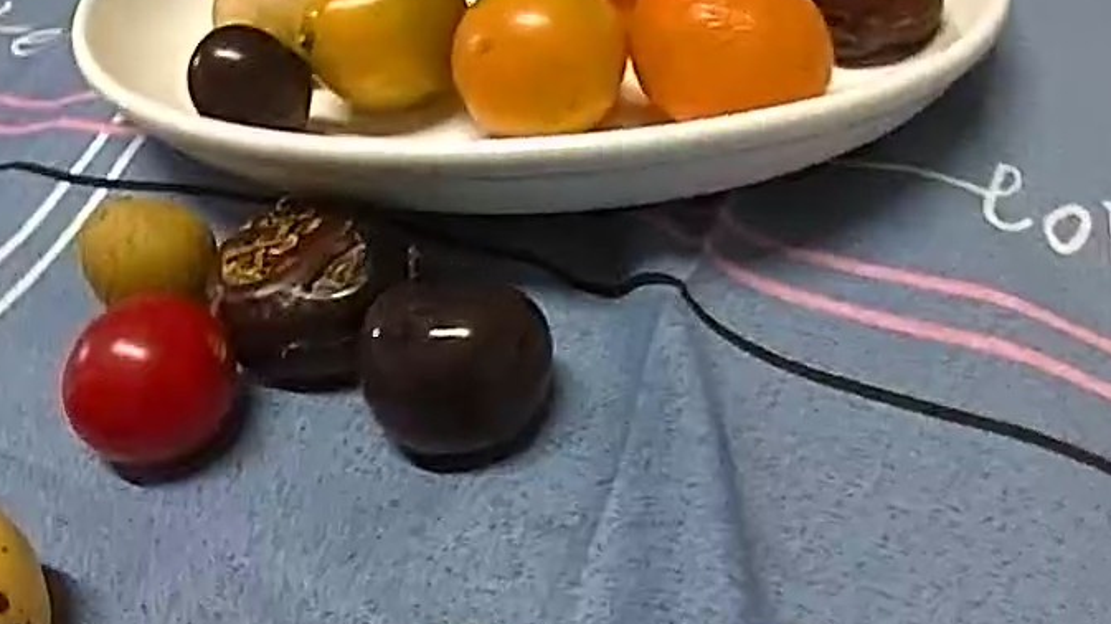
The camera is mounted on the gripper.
**Question:** Swinging the camera left or right would put the white plate at pixel x=139, y=18 closer to the centre of view. Which is it? Answer in JSON.
**Answer:** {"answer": "left"}

**Question:** If the photo were rotated a quarter turn counterclockwise, would the white plate at pixel x=139, y=18 end up nearer the top or bottom? Answer in JSON.
**Answer:** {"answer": "bottom"}

